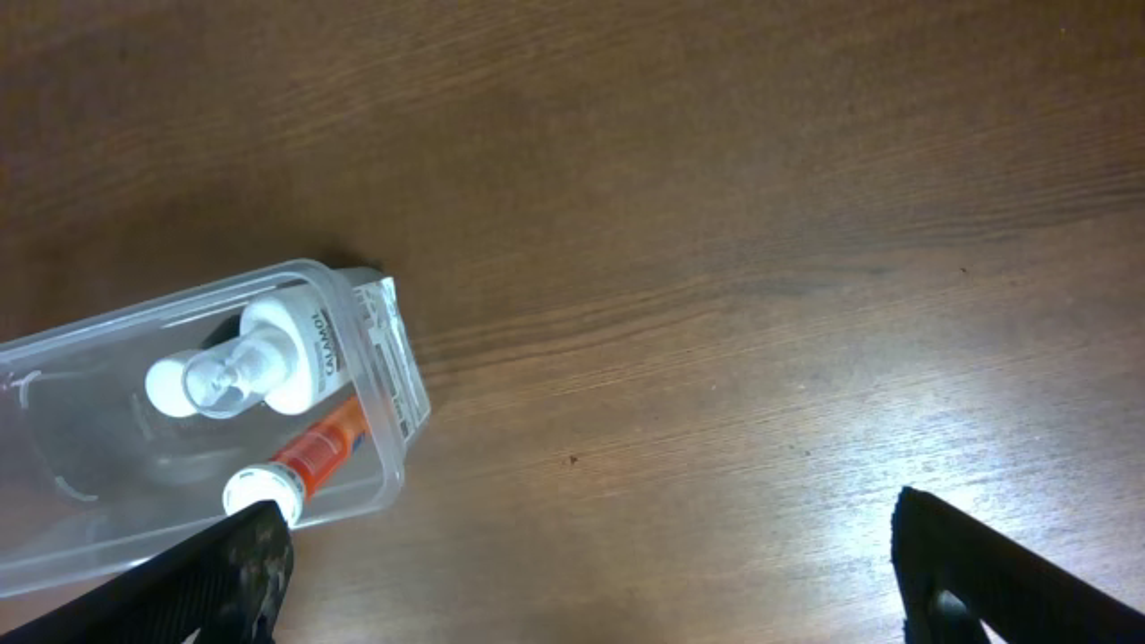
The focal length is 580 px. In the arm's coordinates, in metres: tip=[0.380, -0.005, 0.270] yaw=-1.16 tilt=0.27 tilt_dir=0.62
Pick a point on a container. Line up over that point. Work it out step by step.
Container: at (387, 340)
Where the gripper would land: (594, 303)
Offset right in the image: about -0.119 m
Offset up in the image: about -0.018 m
Image right, in the arm's axes = (cos(yaw), sin(yaw)) = (cos(-1.16), sin(-1.16)) = (0.399, -0.917)
Image up, in the arm's axes = (-sin(yaw), cos(yaw)) = (0.917, 0.399)
Move = offset right * image right + offset up * image up = -0.119 * (0.399, -0.917) + (-0.018) * (0.917, 0.399) = (-0.064, 0.102) m
Goal = tip + move = (0.380, -0.005) + (-0.064, 0.102) = (0.316, 0.097) m
Distance to move = sqrt((-0.064)^2 + 0.102^2) = 0.120 m
Lined up before moving (within 0.02 m)? 0.120 >= 0.02, so no
